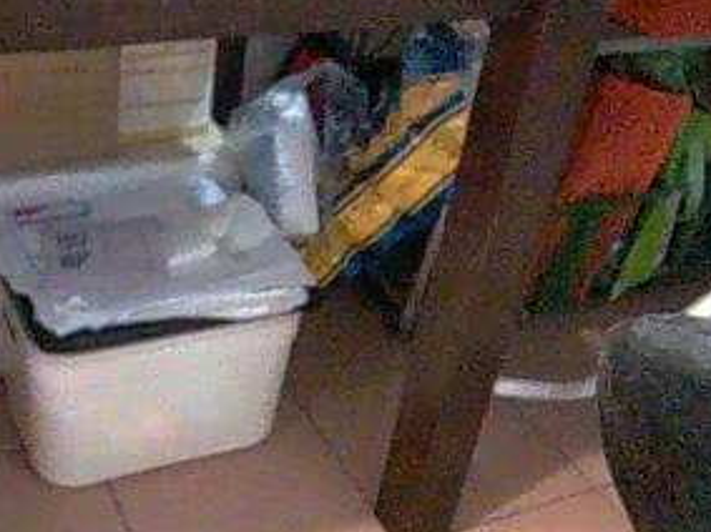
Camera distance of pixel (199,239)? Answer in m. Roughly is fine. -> 1.10
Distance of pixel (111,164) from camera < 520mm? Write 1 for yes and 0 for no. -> 0
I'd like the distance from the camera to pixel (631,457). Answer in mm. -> 100
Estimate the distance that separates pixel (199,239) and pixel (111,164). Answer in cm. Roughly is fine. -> 15
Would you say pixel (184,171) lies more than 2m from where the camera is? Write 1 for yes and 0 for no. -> 0
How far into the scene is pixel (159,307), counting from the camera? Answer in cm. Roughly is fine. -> 102
